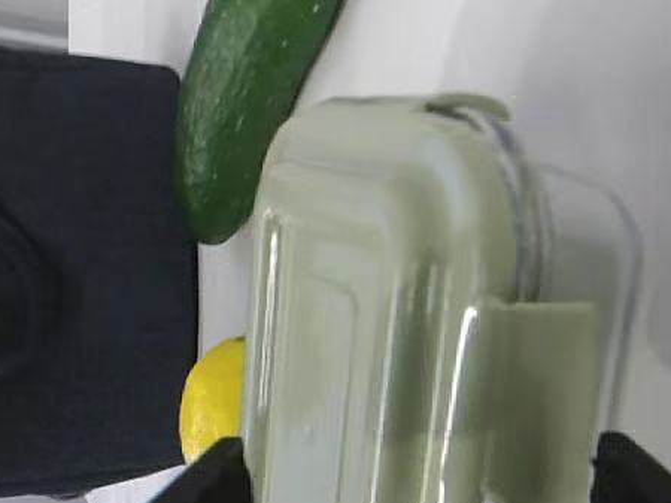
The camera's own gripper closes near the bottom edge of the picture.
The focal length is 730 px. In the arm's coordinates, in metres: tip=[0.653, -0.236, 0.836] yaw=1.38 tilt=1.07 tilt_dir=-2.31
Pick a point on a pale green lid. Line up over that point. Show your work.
Pale green lid: pixel (392, 420)
Spot straight below the gripper: (423, 484)
Offset right in the image ~ -0.005 m
Offset up in the image ~ 0.010 m
Image right, in the arm's axes = (cos(yaw), sin(yaw)) = (cos(1.38), sin(1.38)) = (0.190, 0.982)
Image up, in the arm's axes = (-sin(yaw), cos(yaw)) = (-0.982, 0.190)
Move = offset right * image right + offset up * image up = -0.005 * (0.190, 0.982) + 0.010 * (-0.982, 0.190) = (-0.011, -0.003) m
Target = tip + move = (0.653, -0.236) + (-0.011, -0.003) = (0.642, -0.239) m
Distance to move = sqrt((-0.011)**2 + (-0.003)**2) = 0.011 m
Lined up before moving (within 0.02 m)? 0.011 < 0.02, so yes
